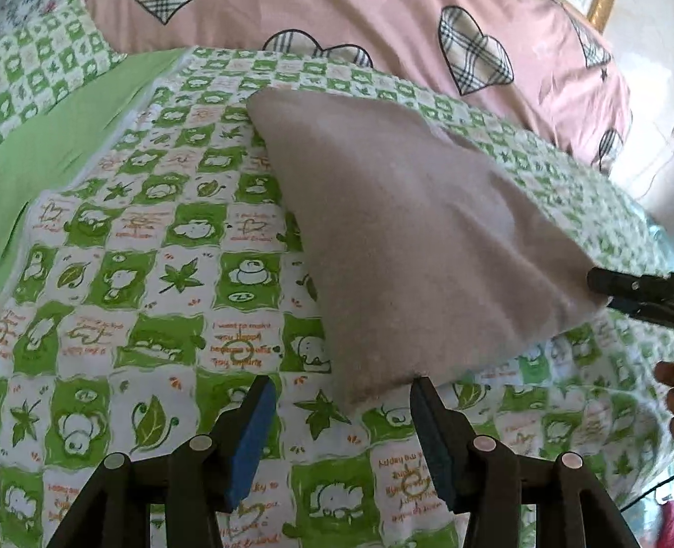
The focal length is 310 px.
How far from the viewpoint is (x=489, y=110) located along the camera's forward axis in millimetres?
565

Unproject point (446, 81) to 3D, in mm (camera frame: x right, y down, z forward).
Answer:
(220, -402, 526)

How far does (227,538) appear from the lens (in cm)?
8.6

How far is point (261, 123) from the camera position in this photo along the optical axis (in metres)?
0.273

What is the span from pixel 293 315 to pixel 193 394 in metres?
0.069

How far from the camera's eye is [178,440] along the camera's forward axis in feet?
0.354

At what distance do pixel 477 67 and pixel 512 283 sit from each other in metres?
0.577

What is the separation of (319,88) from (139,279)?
378 millimetres

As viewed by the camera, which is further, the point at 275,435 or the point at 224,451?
the point at 275,435

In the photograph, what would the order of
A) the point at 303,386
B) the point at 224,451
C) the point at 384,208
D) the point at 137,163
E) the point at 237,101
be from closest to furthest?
1. the point at 224,451
2. the point at 303,386
3. the point at 384,208
4. the point at 137,163
5. the point at 237,101

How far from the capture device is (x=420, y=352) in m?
0.133

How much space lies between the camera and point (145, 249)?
0.570 feet

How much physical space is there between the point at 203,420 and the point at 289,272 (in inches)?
4.03

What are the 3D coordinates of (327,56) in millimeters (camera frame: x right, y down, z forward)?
(-18, -400, 472)

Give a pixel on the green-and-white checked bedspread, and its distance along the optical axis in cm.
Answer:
[157,292], 15.8 cm

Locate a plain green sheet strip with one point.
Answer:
[20,164]

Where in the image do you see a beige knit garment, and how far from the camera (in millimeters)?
(414, 236), 166 millimeters

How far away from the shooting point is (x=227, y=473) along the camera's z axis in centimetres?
6.5

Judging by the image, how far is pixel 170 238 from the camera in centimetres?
18.5

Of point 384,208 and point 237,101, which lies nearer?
point 384,208
